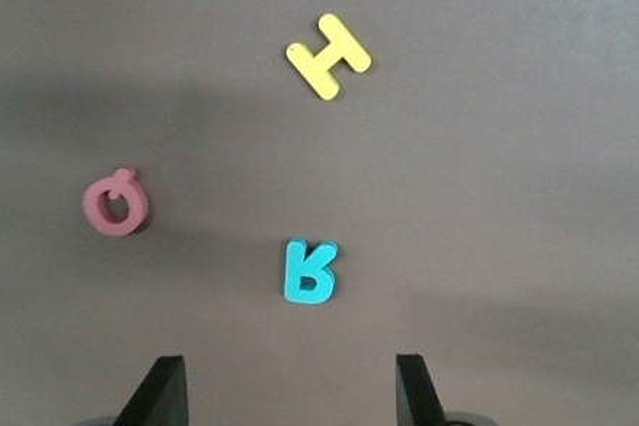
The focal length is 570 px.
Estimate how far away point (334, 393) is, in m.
0.316
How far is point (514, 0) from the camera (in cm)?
25.7
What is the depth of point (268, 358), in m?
0.316
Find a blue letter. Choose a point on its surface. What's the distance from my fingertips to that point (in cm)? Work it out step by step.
Where the fingertips would meet: pixel (290, 377), depth ≈ 16.4 cm
Blue letter: pixel (303, 268), depth ≈ 29.1 cm
Ahead = object depth - fingertip depth = 29.1 - 16.4 = 12.7 cm
Right of the fingertips ≈ -0.2 cm
Down from the fingertips ≈ -1.0 cm
Straight-line distance = sqrt(ahead^2 + right^2 + down^2) = sqrt(12.7^2 + (-0.2)^2 + (-1.0)^2) = 12.7 cm
